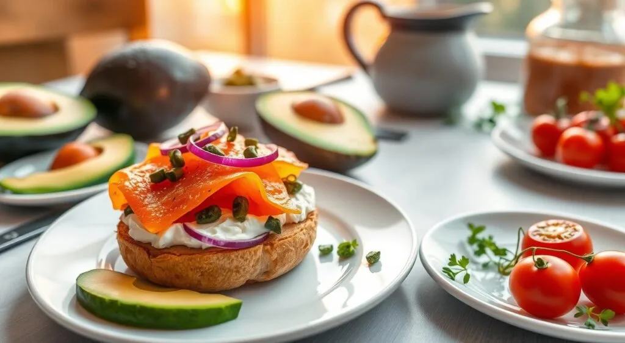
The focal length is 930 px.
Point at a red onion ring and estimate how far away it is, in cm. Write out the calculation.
Pixel: (230, 159)
Edge pixels: (188, 151), (274, 160)
Apparent size = √((274 - 188)² + (160 - 151)²) = 86 px
Actual size ≈ 4.8 cm
Distance = focal length · actual size / apparent size = 930 · 4.8 / 86 = 51.9 cm
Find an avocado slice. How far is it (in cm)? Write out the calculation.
Pixel: (151, 301)
Edge pixels: (76, 290), (237, 315)
Apparent size = √((237 - 76)² + (315 - 290)²) = 163 px
Actual size ≈ 8.1 cm
Distance = focal length · actual size / apparent size = 930 · 8.1 / 163 = 46.2 cm
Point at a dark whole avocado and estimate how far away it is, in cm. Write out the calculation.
Pixel: (146, 88)
Edge pixels: (84, 97), (208, 72)
Apparent size = √((208 - 84)² + (97 - 72)²) = 126 px
Actual size ≈ 10.5 cm
Distance = focal length · actual size / apparent size = 930 · 10.5 / 126 = 77.5 cm
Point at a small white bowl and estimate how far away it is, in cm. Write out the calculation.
Pixel: (237, 102)
Edge pixels: (207, 109), (279, 88)
Apparent size = √((279 - 207)² + (109 - 88)²) = 75 px
Actual size ≈ 6.6 cm
Distance = focal length · actual size / apparent size = 930 · 6.6 / 75 = 81.8 cm
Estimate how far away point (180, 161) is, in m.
0.525
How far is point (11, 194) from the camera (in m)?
0.632
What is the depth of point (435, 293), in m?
0.524
